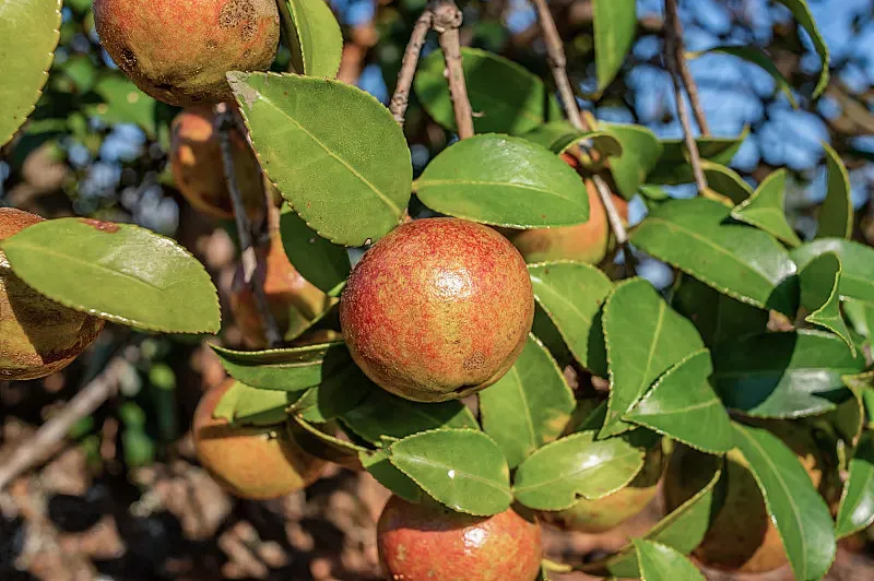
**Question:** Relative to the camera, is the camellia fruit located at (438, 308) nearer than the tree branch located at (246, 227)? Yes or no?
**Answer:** yes

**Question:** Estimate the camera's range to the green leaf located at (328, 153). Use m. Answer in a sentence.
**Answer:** The distance between the camera and the green leaf located at (328, 153) comes out to 0.298 m.

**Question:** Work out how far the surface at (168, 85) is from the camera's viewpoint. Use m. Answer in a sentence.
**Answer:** The distance from the camera to the surface at (168, 85) is 0.305 m.

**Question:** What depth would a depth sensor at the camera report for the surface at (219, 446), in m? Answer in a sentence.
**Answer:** The z-distance from the camera to the surface at (219, 446) is 0.399 m.

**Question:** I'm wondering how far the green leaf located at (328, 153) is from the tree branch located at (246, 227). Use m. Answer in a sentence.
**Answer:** Measured in 3D, the distance from the tree branch located at (246, 227) to the green leaf located at (328, 153) is 0.087 m.

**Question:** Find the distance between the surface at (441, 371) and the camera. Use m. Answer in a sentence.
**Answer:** From where the picture was taken, the surface at (441, 371) is about 0.296 m away.

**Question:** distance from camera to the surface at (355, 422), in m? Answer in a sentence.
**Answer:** Along the camera's viewing axis, the surface at (355, 422) is 0.344 m out.

